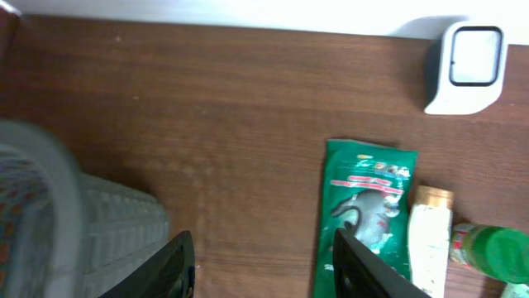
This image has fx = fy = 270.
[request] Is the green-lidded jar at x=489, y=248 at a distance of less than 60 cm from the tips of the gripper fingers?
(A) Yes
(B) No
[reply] A
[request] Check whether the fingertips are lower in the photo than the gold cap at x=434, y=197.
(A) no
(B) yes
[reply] B
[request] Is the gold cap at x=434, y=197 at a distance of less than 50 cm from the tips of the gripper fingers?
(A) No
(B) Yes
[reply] B
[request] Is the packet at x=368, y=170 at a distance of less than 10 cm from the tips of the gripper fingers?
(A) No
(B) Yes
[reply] A
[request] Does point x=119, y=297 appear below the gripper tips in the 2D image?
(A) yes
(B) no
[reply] A
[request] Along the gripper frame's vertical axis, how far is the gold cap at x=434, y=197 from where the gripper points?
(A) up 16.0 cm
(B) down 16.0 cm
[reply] B
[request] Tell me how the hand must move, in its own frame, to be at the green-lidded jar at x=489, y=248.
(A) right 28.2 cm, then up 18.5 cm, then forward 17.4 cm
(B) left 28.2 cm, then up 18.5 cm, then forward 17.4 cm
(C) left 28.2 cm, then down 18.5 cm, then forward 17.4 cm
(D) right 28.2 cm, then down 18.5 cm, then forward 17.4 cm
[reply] D
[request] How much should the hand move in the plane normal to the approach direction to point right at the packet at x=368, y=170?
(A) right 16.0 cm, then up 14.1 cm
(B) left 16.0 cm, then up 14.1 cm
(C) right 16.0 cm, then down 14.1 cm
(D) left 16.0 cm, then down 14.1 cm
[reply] C
